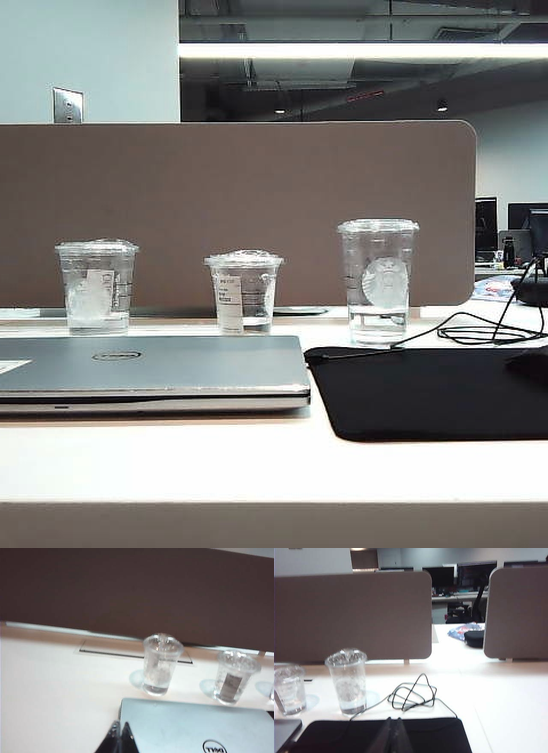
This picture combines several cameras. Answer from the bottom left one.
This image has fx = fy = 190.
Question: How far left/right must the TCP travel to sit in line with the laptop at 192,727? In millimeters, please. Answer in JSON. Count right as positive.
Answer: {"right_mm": 105}

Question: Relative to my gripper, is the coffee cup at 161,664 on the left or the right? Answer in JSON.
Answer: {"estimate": "right"}

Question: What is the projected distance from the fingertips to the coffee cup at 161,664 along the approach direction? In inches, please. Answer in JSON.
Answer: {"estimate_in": 11.6}

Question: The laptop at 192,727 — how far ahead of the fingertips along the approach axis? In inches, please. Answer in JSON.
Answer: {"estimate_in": 7.3}

